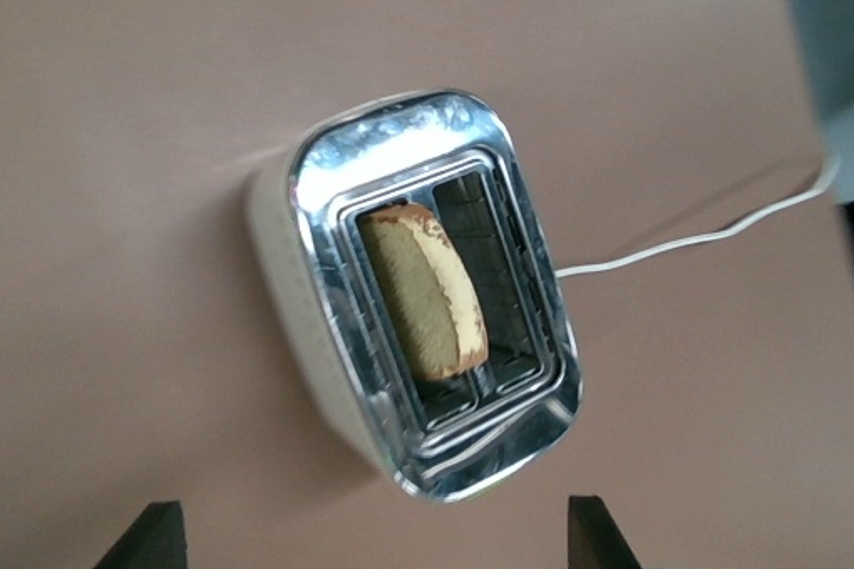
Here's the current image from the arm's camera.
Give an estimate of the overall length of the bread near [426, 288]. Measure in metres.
0.103
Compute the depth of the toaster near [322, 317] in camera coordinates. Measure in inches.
14.8
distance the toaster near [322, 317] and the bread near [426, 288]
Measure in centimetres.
6.3
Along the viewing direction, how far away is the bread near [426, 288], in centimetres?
36.6
